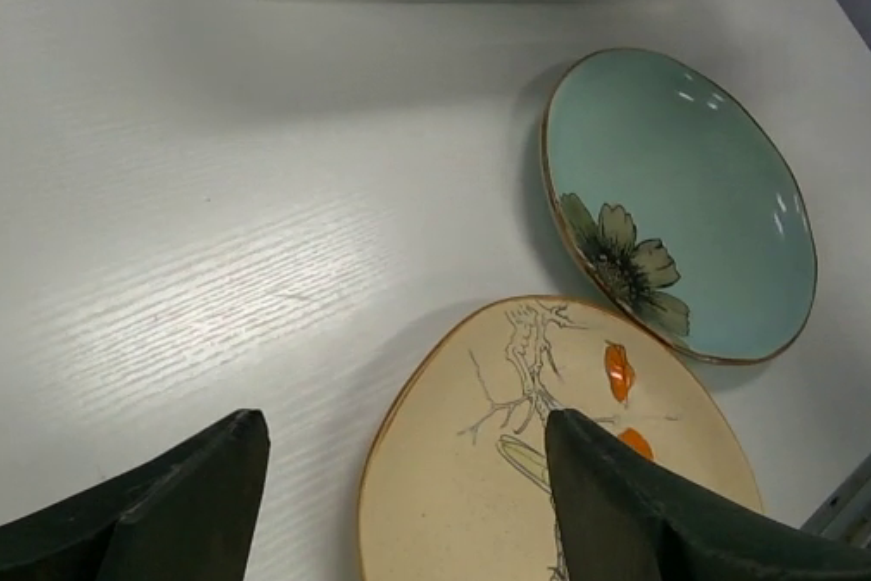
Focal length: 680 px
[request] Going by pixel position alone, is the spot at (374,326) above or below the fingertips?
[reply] above
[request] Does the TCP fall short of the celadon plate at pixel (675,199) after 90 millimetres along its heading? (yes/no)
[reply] yes
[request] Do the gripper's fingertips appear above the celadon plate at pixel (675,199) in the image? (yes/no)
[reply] no
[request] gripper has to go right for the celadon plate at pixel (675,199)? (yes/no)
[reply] yes
